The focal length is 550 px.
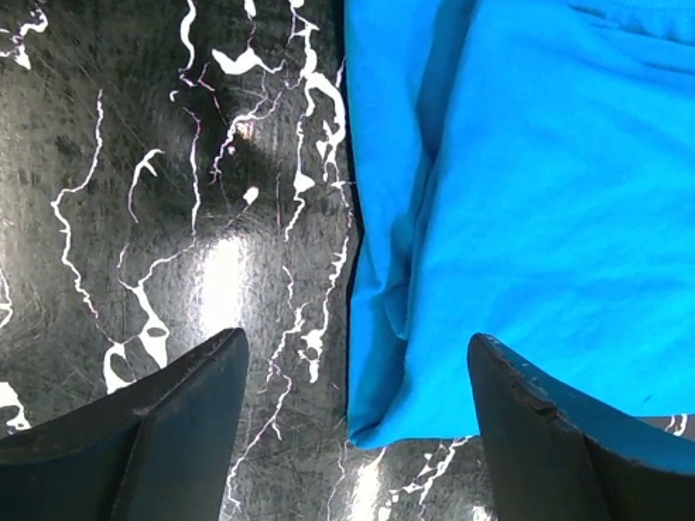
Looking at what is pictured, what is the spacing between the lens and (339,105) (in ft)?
0.704

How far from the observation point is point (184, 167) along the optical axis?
0.202m

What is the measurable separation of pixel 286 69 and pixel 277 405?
5.64 inches

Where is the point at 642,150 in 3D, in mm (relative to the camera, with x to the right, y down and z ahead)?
(128, -48, 236)

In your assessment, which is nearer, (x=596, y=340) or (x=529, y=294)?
(x=529, y=294)

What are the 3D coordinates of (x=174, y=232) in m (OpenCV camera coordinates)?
(-0.065, -0.010, 0.208)

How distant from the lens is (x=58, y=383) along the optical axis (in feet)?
0.692

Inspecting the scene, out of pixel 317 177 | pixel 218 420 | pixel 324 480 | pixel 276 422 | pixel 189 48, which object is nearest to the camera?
pixel 218 420

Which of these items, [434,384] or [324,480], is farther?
[324,480]

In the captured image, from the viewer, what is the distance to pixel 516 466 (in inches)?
4.15

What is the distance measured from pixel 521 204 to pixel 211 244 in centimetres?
12.5

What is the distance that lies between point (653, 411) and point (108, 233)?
0.297 metres

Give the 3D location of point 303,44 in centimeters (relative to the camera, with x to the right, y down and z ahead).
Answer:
(-1.6, -7.9, 20.3)

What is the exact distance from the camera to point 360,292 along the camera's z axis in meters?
0.239

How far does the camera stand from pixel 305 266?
0.231 meters

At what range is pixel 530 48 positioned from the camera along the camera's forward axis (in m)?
0.205

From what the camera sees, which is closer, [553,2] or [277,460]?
[553,2]

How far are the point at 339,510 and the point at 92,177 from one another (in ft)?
0.661

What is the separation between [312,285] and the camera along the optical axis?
0.236 m

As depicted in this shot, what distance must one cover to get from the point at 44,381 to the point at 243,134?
0.120 metres

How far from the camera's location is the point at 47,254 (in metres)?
0.195

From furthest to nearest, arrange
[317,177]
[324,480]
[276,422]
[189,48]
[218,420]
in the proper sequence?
[324,480] > [276,422] > [317,177] > [189,48] > [218,420]
